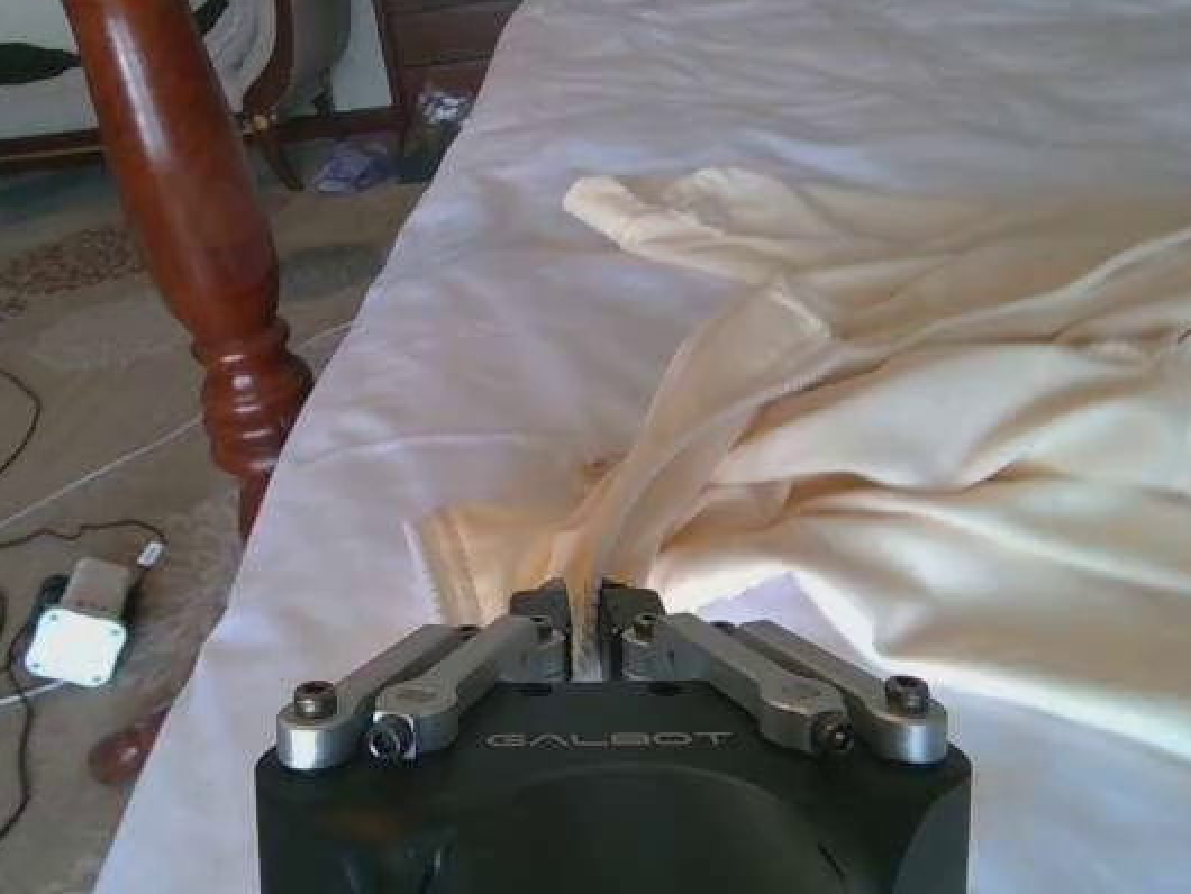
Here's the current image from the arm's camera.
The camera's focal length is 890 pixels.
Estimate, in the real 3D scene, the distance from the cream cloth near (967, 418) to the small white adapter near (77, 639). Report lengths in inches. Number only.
44.3
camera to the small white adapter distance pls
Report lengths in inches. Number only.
43.2
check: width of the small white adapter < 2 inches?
no
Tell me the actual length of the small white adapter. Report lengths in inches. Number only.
6.6
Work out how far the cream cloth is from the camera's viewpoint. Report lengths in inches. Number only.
10.6
